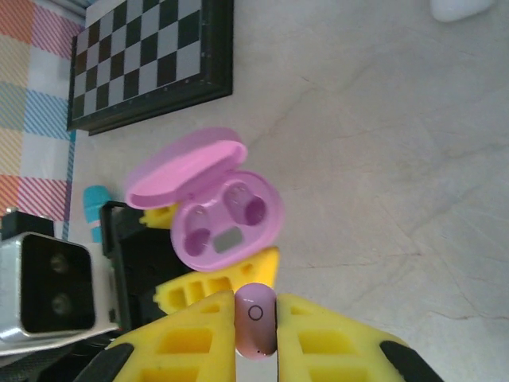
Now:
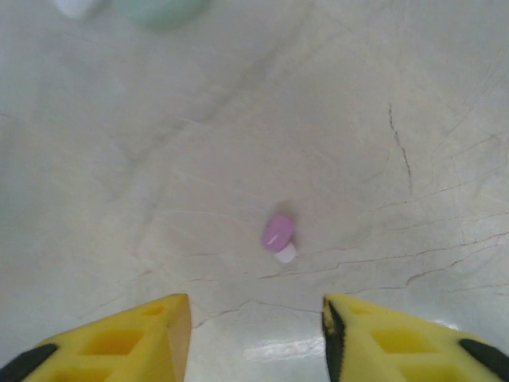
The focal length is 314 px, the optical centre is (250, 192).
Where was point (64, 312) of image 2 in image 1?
[295, 257]
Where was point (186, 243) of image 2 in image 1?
[481, 244]
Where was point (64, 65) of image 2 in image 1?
[398, 55]
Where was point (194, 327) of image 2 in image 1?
[454, 318]
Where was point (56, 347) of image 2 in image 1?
on the gripper
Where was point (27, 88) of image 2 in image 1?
[343, 64]
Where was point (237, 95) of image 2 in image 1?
out of view
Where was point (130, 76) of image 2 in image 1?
[480, 83]
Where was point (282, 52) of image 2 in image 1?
out of view
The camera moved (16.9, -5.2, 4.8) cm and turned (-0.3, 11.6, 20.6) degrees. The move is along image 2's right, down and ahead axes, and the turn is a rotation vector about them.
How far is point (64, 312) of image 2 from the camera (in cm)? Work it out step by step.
Match in image 1: (295, 257)
Lens distortion: small
Corrected for the turn = (295, 257) rotated by (0.3, -11.6, -20.6) degrees = (252, 246)
Parallax in x = 252 − 64 = 188 px
Pixels from centre = 252 − 250 = 2 px
Depth = (focal length × move right − pixels from centre × move ahead) ÷ parallax = (314 × 16.9 − 2 × 4.8) ÷ 188 = (5306.6 − 9.6) ÷ 188 = 5297 ÷ 188 = 28.2 cm
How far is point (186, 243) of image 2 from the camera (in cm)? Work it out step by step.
Match in image 1: (481, 244)
Lens distortion: small
Corrected for the turn = (481, 244) rotated by (0.3, -11.6, -20.6) degrees = (398, 172)
Parallax in x = 398 − 186 = 212 px
Pixels from centre = 398 − 250 = 148 px
Depth = (focal length × move right − pixels from centre × move ahead) ÷ parallax = (314 × 16.9 − 148 × 4.8) ÷ 212 = (5306.6 − 710.4) ÷ 212 = 4596.2 ÷ 212 = 21.7 cm
